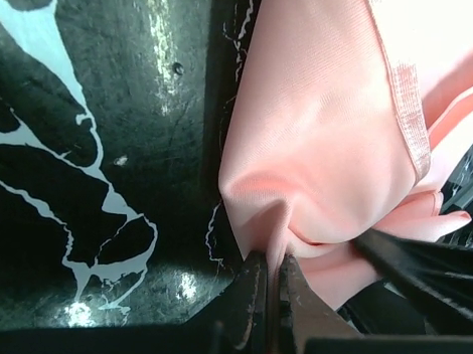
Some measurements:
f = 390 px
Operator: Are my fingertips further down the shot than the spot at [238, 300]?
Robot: No.
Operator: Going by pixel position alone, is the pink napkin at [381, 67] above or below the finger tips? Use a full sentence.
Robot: In the image, the pink napkin at [381, 67] is above the finger tips.
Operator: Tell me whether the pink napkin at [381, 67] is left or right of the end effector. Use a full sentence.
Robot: To center on the pink napkin at [381, 67], the arm must translate right.
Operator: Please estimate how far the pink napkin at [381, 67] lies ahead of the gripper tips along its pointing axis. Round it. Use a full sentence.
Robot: In the pointing direction, the distance still to close between the jaws and the pink napkin at [381, 67] is 0.04 meters.
